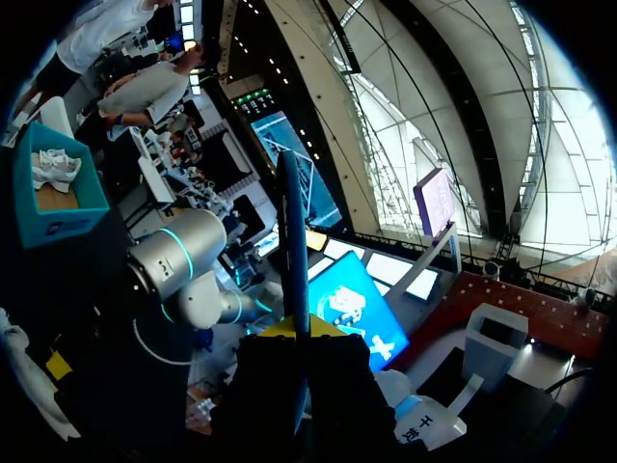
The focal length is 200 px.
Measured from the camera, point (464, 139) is 3.2 meters away.
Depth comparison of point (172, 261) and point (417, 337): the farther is point (417, 337).
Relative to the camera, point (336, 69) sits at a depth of 4.8 meters.
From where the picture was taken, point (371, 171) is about 6.1 meters away.
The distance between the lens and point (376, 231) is 6.7 meters.
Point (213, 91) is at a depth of 5.8 meters.
